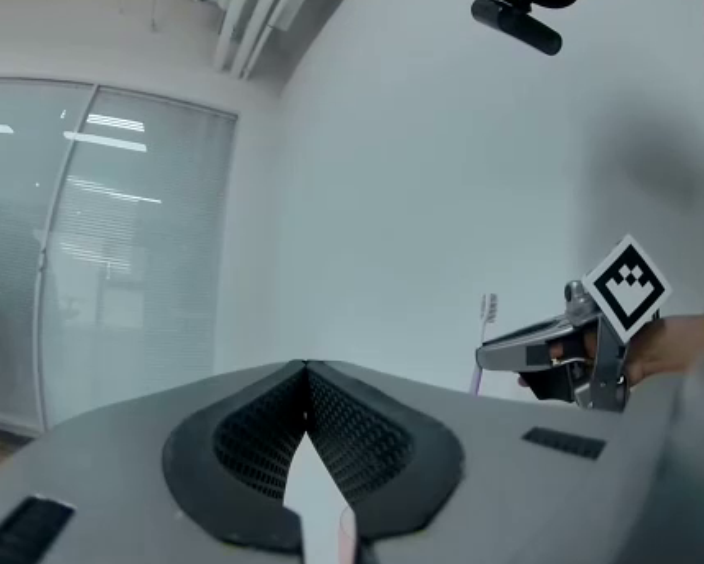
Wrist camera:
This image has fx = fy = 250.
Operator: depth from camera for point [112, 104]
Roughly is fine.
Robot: 88cm
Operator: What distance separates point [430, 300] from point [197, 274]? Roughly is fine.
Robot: 136cm
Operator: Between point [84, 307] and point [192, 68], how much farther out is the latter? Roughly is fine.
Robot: 25cm
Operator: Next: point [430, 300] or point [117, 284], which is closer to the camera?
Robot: point [430, 300]
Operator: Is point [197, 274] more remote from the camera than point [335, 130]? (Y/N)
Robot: Y
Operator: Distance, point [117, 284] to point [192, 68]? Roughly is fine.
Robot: 168cm
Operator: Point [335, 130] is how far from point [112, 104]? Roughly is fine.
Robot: 157cm
